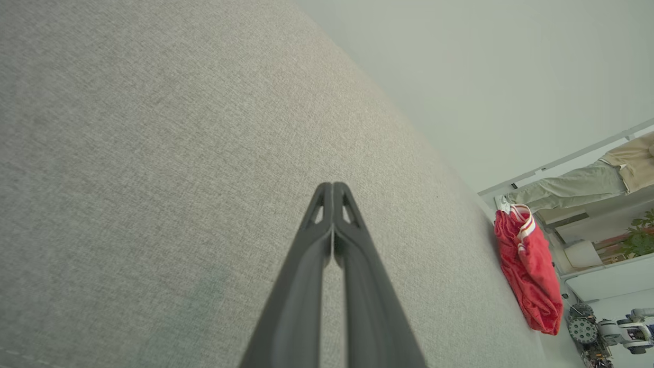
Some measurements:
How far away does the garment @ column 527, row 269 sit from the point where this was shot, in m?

Estimated at 0.415 m.

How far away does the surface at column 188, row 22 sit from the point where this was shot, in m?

Estimated at 0.192 m.

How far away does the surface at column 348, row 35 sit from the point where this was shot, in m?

Estimated at 0.669 m.

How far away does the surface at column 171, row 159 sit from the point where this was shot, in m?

Estimated at 0.150 m.

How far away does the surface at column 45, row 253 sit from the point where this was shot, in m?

Estimated at 0.109 m.

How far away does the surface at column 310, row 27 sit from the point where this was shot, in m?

Estimated at 0.350 m.

